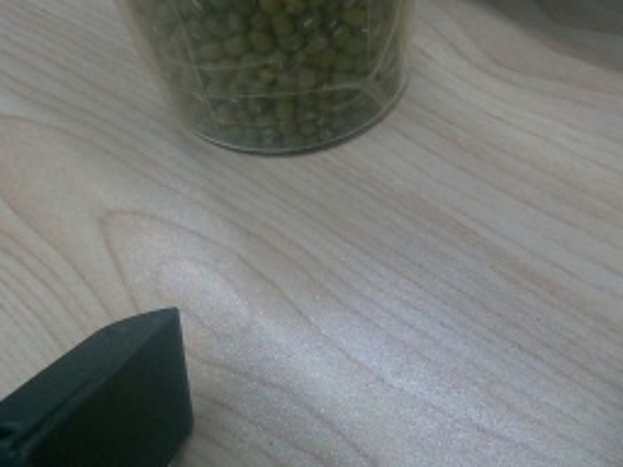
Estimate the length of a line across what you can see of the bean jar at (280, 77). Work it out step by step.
Physical span ~ 5.7 cm
Edges: (161, 77), (405, 77)
Apparent span = 405 - 161 = 244 px
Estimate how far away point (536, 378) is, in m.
0.10
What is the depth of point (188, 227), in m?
0.12
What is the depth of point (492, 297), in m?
0.11
